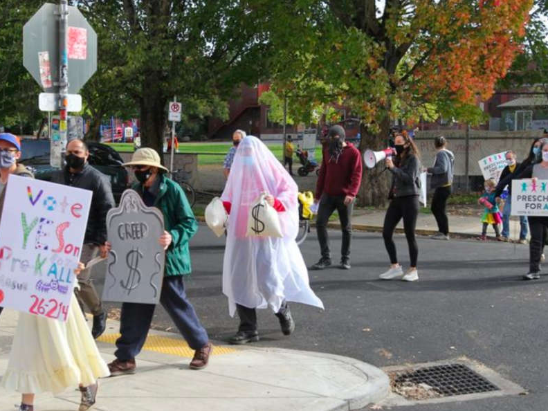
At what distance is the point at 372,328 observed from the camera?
838cm

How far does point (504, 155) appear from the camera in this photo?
16.0 metres

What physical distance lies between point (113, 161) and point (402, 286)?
12135mm

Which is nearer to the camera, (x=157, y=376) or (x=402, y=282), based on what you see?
(x=157, y=376)

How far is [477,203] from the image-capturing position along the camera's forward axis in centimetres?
2141

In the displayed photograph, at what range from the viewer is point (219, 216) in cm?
719

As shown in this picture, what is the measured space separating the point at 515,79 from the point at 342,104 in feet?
23.0

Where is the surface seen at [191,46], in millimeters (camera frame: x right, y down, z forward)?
(-2067, -3983, 21345)

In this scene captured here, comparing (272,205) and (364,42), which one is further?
(364,42)

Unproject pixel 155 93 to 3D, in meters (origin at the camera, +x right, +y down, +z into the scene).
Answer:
(-3.16, -2.97, 22.69)

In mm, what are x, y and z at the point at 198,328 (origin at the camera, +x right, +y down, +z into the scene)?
(-589, 955, 6613)

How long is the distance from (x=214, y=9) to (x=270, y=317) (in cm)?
1378

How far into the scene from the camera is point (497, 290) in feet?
33.5

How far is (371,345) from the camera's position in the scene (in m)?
7.76

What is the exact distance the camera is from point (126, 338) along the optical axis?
6474mm

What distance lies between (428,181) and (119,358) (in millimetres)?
18996

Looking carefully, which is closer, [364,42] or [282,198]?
[282,198]

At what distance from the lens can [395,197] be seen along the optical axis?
11094mm

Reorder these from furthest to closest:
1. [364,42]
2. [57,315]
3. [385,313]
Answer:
[364,42] → [385,313] → [57,315]

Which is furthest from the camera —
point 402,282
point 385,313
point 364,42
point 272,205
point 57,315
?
point 364,42

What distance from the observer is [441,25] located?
59.2 ft

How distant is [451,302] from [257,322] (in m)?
2.30

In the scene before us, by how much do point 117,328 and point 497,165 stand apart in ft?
32.1
